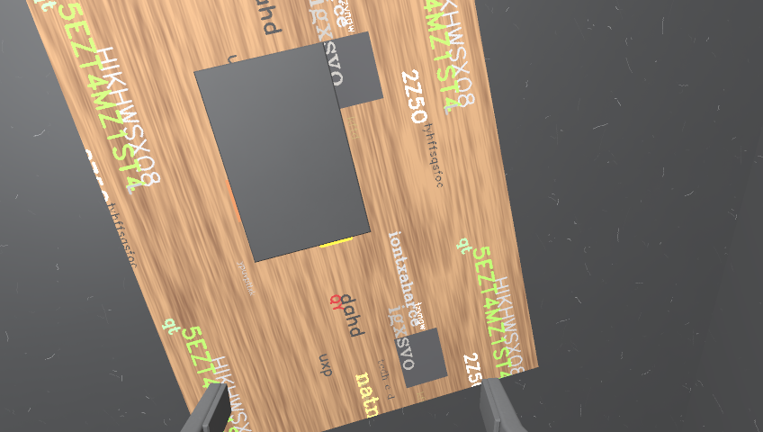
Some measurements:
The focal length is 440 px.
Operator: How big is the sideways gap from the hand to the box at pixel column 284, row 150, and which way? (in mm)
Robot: left by 50 millimeters
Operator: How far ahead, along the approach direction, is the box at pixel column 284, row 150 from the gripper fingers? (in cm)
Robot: around 14.5 centimeters
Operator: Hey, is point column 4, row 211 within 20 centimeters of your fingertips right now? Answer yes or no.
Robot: no
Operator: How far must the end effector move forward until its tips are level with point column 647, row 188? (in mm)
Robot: around 261 millimeters
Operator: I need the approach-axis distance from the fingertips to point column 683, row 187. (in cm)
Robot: around 26.5 centimeters
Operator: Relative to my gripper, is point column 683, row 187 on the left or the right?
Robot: right
